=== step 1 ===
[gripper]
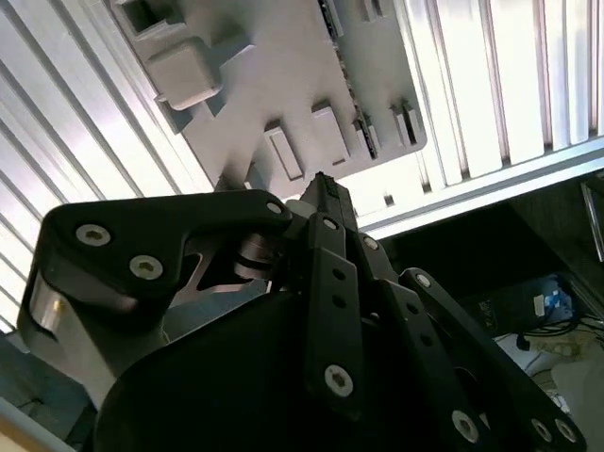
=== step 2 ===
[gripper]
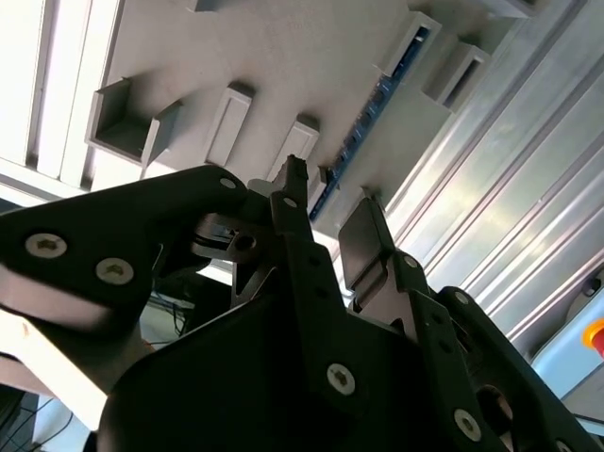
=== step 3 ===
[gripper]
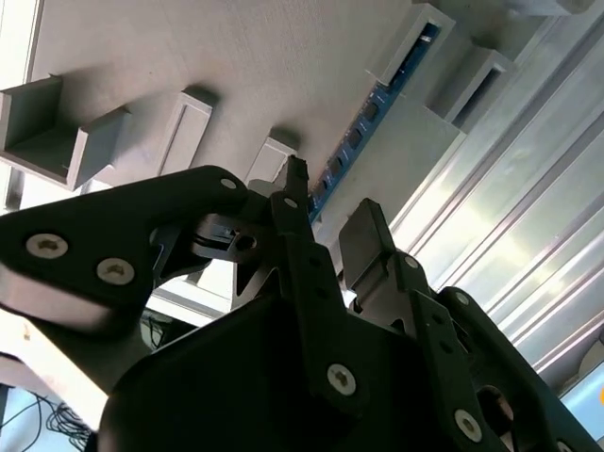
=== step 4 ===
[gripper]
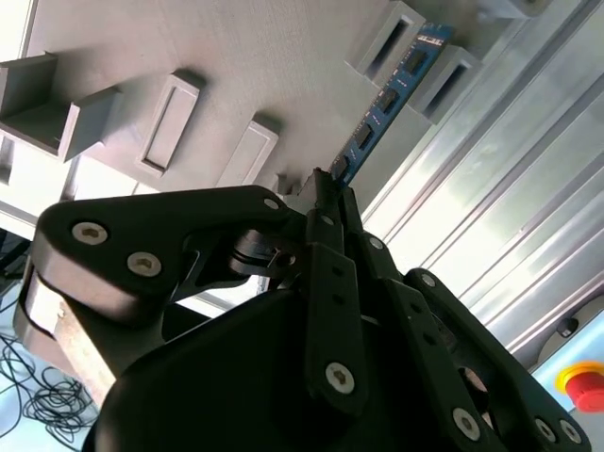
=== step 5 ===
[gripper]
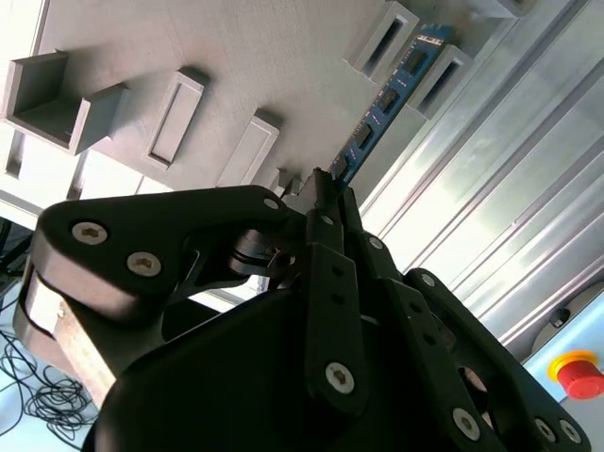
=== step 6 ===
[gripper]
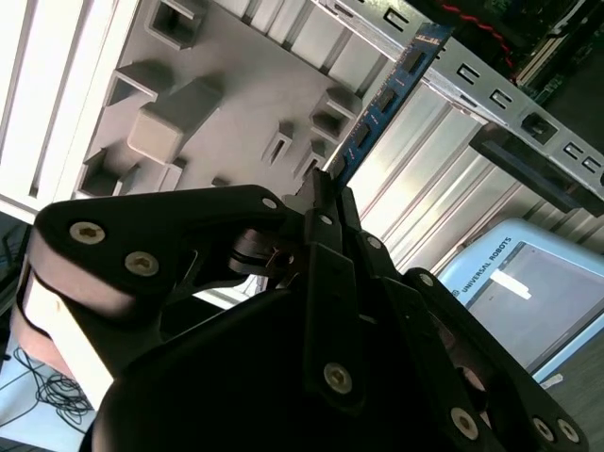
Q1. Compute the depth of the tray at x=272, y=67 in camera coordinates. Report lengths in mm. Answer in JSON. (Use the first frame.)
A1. {"estimate_mm": 315}

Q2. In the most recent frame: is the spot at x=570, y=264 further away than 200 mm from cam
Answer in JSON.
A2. {"estimate": true}

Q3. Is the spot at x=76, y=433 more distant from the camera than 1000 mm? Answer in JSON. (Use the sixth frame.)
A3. {"estimate": true}

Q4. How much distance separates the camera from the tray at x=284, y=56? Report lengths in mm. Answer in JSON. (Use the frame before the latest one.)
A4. {"estimate_mm": 204}

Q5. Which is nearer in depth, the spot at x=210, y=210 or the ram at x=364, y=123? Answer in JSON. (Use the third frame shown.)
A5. {"estimate": "spot at x=210, y=210"}

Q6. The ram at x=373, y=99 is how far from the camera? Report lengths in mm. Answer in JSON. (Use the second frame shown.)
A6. {"estimate_mm": 233}

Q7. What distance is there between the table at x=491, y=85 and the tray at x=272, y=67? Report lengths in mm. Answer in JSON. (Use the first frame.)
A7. {"estimate_mm": 191}

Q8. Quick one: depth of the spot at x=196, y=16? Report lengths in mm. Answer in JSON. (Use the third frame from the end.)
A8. {"estimate_mm": 185}

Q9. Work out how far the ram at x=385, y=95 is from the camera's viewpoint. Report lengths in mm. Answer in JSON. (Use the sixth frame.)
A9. {"estimate_mm": 153}

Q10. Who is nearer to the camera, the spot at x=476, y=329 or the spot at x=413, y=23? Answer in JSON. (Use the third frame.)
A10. {"estimate": "spot at x=476, y=329"}

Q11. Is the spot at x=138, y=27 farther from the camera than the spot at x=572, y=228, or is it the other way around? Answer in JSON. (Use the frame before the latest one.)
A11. {"estimate": "spot at x=572, y=228"}

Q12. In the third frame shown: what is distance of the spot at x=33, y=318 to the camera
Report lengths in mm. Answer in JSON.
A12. {"estimate_mm": 65}

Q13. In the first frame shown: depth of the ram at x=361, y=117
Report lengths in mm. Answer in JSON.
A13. {"estimate_mm": 329}

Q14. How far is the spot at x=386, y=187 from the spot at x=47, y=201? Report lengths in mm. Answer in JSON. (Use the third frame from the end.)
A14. {"estimate_mm": 224}

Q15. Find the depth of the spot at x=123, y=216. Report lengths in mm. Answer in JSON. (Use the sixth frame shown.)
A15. {"estimate_mm": 84}

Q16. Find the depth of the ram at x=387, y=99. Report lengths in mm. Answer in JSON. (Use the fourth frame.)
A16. {"estimate_mm": 153}

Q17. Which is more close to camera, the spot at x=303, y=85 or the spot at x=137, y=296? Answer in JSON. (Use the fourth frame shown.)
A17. {"estimate": "spot at x=137, y=296"}

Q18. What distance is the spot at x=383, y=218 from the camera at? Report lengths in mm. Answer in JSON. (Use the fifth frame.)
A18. {"estimate_mm": 263}

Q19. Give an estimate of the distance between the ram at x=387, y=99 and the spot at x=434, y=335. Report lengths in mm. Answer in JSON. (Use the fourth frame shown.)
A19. {"estimate_mm": 100}

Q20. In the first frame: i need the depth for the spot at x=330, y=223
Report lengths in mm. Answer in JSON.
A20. {"estimate_mm": 127}

